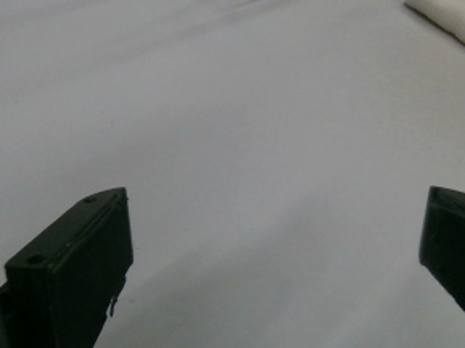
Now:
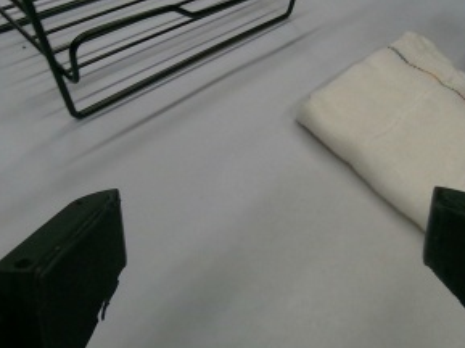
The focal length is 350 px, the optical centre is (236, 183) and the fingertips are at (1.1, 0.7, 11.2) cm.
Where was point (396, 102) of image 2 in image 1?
out of view
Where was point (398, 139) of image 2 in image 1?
out of view
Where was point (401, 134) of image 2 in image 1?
out of view
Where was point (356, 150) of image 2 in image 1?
[460, 17]
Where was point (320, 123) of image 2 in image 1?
[428, 0]
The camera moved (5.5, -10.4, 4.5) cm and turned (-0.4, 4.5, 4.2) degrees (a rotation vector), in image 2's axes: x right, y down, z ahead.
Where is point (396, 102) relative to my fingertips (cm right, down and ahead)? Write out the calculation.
Match in image 1: out of view, so can't triangulate
Depth by eye ≈ 21.7 cm
Right of the camera = (x - centre x) · depth / focal length = (396 - 236) · 21.7 / 350 = 9.9 cm
Down from the camera = (y - centre y) · depth / focal length = (102 - 183) · 21.7 / 350 = -5.0 cm
Offset = (right, down, depth) - fingertips = (9.9, -5.0, 21.7) - (1.1, 0.7, 11.2) = (8.8, -5.7, 10.5) cm
Between the fingers? no
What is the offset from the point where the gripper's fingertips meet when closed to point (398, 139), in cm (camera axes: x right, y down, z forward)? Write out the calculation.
Match in image 1: out of view, so can't triangulate
Depth by eye ≈ 20.0 cm
Right of the camera = (x - centre x) · depth / focal length = (398 - 236) · 20.0 / 350 = 9.3 cm
Down from the camera = (y - centre y) · depth / focal length = (139 - 183) · 20.0 / 350 = -2.5 cm
Offset = (right, down, depth) - fingertips = (9.3, -2.5, 20.0) - (1.1, 0.7, 11.2) = (8.2, -3.2, 8.8) cm
Between the fingers? no
